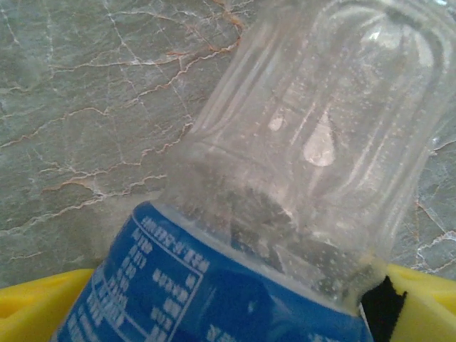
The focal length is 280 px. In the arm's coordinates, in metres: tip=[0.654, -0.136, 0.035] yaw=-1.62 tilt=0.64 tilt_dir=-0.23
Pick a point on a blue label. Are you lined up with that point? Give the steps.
Blue label: at (228, 291)
Going straight down, the gripper lands at: (228, 275)
Error right in the image ≈ -0.004 m
Error up in the image ≈ 0.003 m
Image right, in the arm's axes = (cos(yaw), sin(yaw)) = (cos(-1.62), sin(-1.62)) = (-0.049, -0.999)
Image up, in the arm's axes = (-sin(yaw), cos(yaw)) = (0.999, -0.049)
Move = error right * image right + error up * image up = -0.004 * (-0.049, -0.999) + 0.003 * (0.999, -0.049) = (0.003, 0.004) m
Target = tip + move = (0.654, -0.136) + (0.003, 0.004) = (0.657, -0.132) m
Length of the move = sqrt(0.003^2 + 0.004^2) = 0.005 m
Lined up (within 0.02 m)? 0.005 < 0.02, so yes
